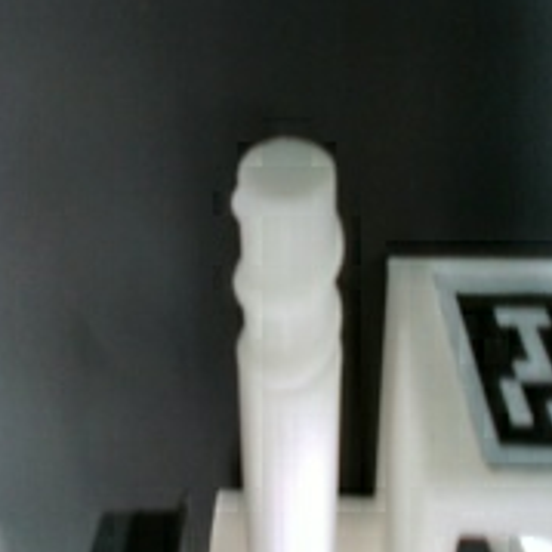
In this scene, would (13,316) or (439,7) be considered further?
(13,316)

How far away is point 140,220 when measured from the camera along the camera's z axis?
0.275 feet

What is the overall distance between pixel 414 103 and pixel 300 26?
19 millimetres

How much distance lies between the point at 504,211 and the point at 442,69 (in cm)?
1.7

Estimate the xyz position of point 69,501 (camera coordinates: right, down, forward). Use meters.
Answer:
(-0.045, 0.027, 0.105)

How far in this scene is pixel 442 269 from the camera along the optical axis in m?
0.079

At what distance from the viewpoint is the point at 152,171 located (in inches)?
3.18

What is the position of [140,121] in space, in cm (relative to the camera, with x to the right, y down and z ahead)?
(-2.2, -1.4, 7.8)

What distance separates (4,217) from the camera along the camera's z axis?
0.280ft

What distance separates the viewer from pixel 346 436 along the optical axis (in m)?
0.093

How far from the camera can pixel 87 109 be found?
3.09 inches

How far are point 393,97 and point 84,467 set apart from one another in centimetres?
7.4

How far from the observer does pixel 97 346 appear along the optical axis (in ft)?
0.303

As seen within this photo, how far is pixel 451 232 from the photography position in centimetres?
8.0

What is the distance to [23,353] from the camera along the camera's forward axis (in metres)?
0.094

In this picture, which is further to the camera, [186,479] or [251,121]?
[186,479]

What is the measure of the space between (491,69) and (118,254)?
0.206 feet

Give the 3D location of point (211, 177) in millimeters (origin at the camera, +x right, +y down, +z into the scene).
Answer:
(-11, -9, 80)

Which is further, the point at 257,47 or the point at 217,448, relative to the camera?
the point at 217,448

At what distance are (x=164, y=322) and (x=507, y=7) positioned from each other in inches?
2.46
